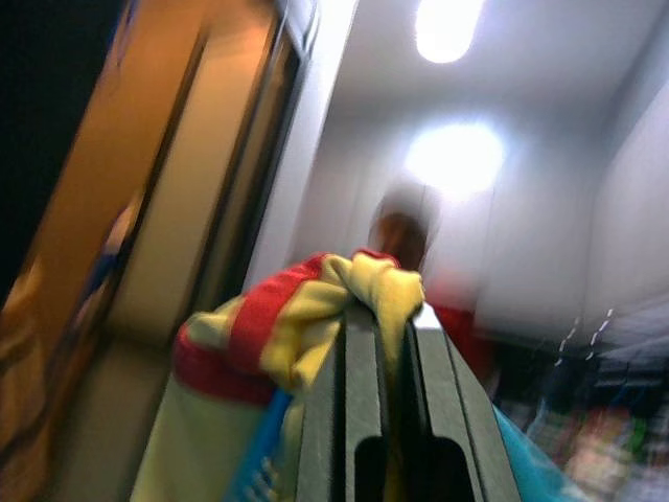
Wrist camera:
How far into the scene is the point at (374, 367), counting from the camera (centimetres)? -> 7.5 cm
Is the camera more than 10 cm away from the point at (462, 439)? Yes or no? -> no
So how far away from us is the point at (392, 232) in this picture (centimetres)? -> 108.3 cm
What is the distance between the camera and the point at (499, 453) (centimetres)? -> 6.5 cm
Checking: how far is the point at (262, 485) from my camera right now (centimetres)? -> 10.7 cm
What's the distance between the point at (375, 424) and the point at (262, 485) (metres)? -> 0.058 m
